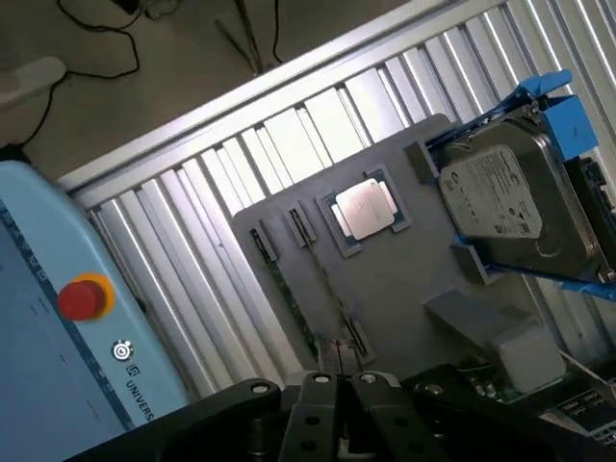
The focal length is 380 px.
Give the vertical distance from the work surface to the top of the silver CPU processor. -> 15.4cm
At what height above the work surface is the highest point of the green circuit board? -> 3.1cm
